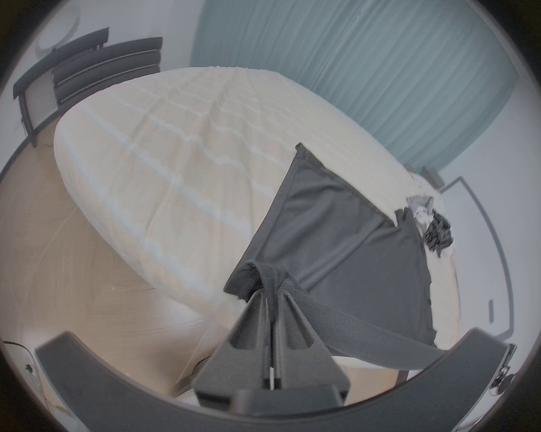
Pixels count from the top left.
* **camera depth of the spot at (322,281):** 17.0cm
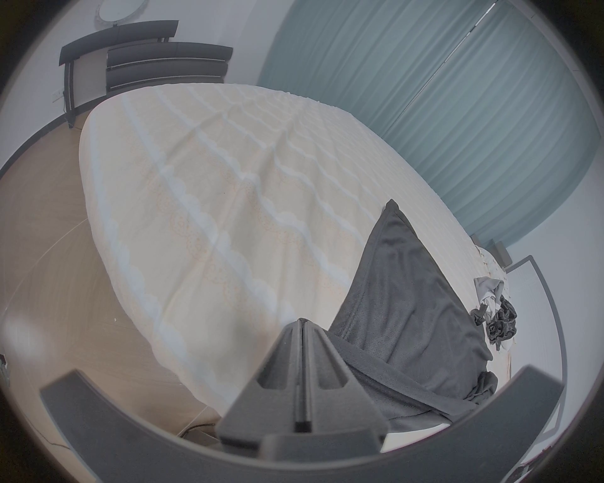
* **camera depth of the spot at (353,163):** 38.3cm
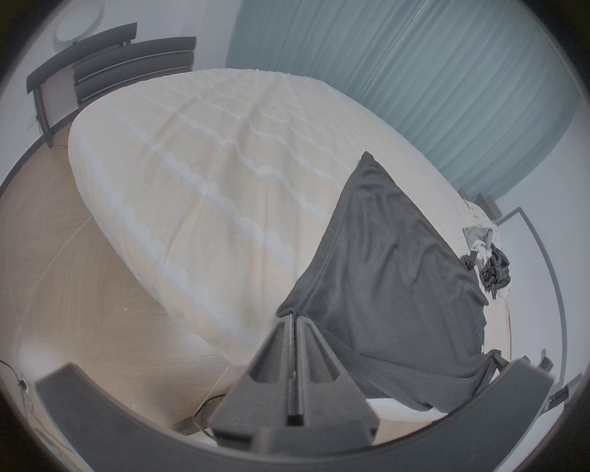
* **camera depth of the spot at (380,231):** 21.4cm
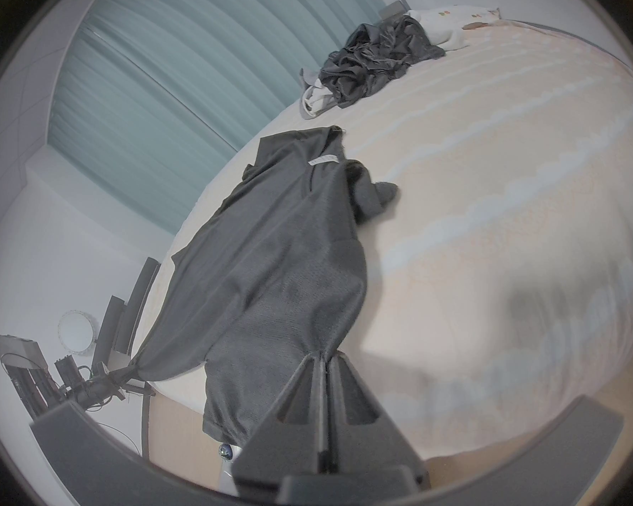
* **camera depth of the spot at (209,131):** 134.0cm
